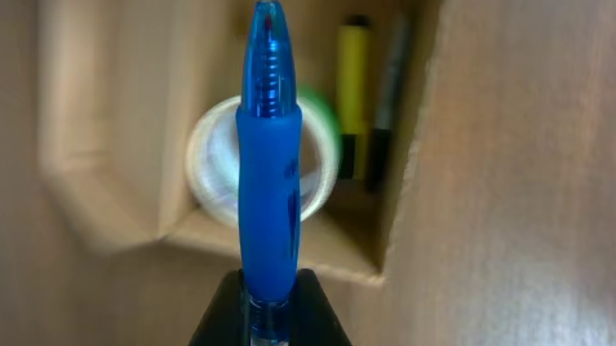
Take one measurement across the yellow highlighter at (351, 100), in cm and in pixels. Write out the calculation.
Actual size ≈ 11.5 cm
Edge pixels: (351, 177), (353, 16)
Size in pixels = √((353 - 351)² + (177 - 16)²) = 161 px
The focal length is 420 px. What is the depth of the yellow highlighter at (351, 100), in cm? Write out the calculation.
Depth = focal length · actual size / size in pixels = 420 · 11.5 / 161 = 30.0 cm
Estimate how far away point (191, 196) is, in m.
0.277
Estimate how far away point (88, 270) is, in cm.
39.5
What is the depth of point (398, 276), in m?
0.341
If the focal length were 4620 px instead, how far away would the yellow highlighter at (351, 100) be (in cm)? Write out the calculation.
Depth = focal length · actual size / size in pixels = 4620 · 11.5 / 161 = 330.0 cm
